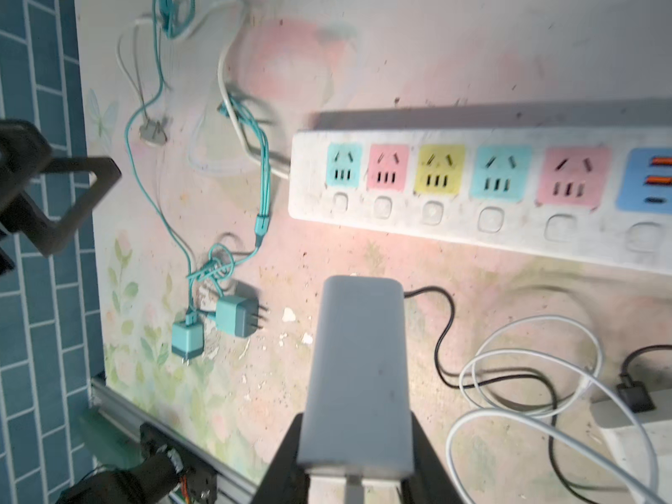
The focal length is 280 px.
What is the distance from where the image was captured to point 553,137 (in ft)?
0.593

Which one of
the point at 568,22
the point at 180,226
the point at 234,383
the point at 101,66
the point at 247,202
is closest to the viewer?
the point at 568,22

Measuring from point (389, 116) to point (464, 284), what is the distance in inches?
6.21

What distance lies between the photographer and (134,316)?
520 mm

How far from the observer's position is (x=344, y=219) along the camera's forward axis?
262mm

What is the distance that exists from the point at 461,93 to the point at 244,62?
0.837ft

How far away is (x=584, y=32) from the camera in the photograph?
0.192m

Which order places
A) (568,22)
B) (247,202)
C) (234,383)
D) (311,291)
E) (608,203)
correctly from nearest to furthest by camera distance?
(608,203) → (568,22) → (311,291) → (247,202) → (234,383)

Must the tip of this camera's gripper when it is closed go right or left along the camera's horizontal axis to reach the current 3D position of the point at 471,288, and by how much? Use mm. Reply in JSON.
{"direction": "right", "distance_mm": 113}

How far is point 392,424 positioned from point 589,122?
241mm

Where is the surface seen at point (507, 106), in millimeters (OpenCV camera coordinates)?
(134, -105, 217)

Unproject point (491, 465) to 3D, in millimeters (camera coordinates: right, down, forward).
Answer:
(138, 176, 240)

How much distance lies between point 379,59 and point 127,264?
0.514 m

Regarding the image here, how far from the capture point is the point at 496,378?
233 mm

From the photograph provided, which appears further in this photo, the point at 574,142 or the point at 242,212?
the point at 242,212

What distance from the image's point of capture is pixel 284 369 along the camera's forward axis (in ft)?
1.156

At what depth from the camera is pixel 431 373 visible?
26.1cm

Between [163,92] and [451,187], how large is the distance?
43.5 cm

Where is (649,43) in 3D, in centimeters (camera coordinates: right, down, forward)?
(20.2, -12.5, 17.7)

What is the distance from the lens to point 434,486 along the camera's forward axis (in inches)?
2.43

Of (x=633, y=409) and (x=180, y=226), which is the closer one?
(x=633, y=409)

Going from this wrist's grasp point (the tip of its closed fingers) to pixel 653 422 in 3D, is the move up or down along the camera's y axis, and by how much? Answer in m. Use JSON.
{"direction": "down", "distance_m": 0.047}

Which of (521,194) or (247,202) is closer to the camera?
(521,194)

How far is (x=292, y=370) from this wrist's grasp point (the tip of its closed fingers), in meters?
0.271

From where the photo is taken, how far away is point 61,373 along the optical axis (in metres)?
0.592

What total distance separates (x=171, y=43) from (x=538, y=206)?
1.603 feet

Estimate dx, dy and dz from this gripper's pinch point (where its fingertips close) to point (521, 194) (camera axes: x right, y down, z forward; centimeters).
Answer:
(12.4, -9.0, 9.8)
